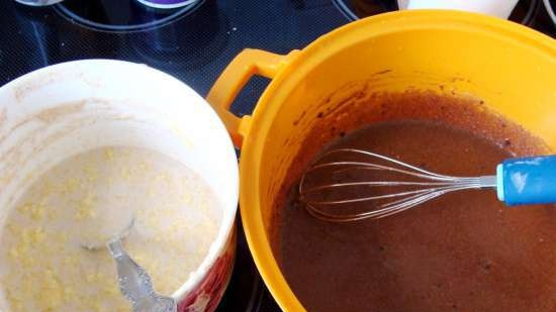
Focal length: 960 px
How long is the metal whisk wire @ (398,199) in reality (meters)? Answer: 0.143
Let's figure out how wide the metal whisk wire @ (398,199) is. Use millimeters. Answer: 46
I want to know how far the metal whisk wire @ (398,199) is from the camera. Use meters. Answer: 0.704
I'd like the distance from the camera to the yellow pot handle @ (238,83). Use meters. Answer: 0.629
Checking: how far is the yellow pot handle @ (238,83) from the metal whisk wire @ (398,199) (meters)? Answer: 0.158
